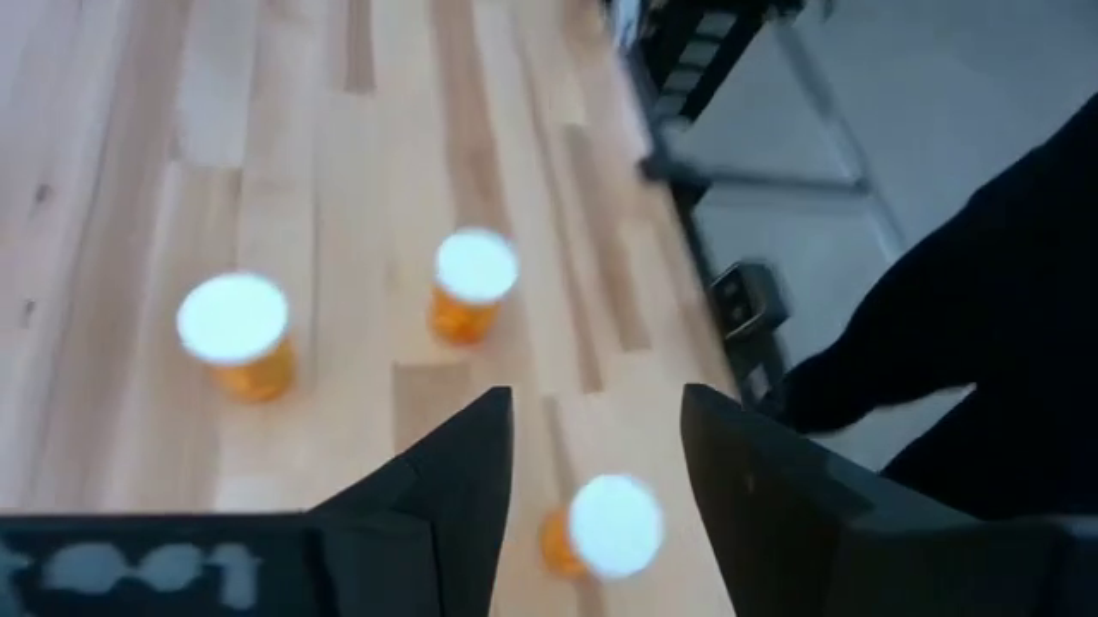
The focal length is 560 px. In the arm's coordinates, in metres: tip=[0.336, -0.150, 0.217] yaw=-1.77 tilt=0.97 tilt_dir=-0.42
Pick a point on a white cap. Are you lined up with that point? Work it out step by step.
White cap: at (615, 516)
Spot straight below the gripper: (442, 577)
Error right in the picture ≈ 0.068 m
Error up in the picture ≈ 0.020 m
Picture right, in the arm's axes = (cos(yaw), sin(yaw)) = (cos(-1.77), sin(-1.77)) = (-0.198, -0.980)
Picture up, in the arm's axes = (-sin(yaw), cos(yaw)) = (0.980, -0.198)
Move = error right × picture right + error up × picture up = 0.068 × (-0.198, -0.980) + 0.020 × (0.980, -0.198) = (0.006, -0.071) m
Target = tip + move = (0.336, -0.150) + (0.006, -0.071) = (0.342, -0.221) m
Distance to move = √(0.006² + (-0.071)²) = 0.071 m
Lined up (within 0.02 m)? 0.071 ≥ 0.02, so no
